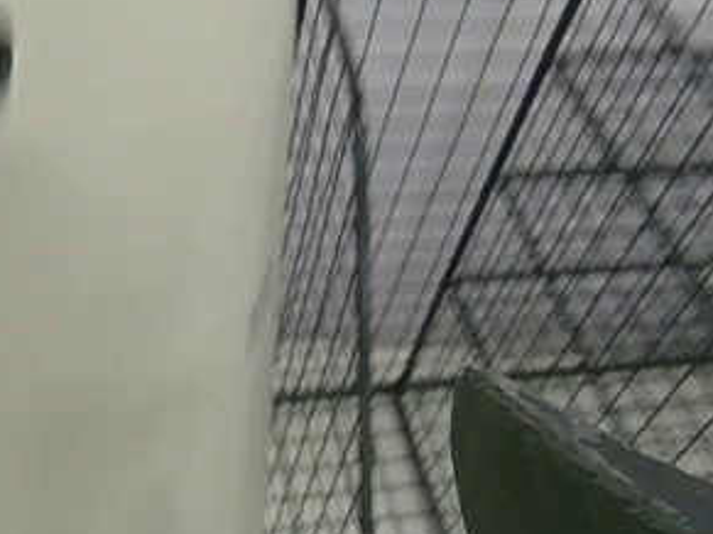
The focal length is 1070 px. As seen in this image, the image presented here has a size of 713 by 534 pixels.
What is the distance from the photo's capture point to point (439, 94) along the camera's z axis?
41.0 cm

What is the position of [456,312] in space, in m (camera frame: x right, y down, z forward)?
(0.044, 0.021, 0.506)

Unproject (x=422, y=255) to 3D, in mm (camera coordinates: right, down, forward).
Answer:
(27, -5, 475)

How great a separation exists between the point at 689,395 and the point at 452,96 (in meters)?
0.236

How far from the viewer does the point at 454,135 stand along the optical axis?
1.397 ft

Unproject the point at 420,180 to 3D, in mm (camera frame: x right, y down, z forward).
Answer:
(24, -35, 442)

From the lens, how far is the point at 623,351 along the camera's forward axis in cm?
55.8

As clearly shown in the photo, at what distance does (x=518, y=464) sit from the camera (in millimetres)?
126

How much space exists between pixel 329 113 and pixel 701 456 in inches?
10.22

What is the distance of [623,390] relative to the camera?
0.555 m

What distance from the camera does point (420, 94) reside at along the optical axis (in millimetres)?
411

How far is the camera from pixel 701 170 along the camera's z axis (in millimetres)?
462

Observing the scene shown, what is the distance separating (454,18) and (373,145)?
6.3cm

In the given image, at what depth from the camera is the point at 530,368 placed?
55.4cm

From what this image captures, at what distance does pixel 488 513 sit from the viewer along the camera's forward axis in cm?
13.7

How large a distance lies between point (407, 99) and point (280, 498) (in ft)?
0.599
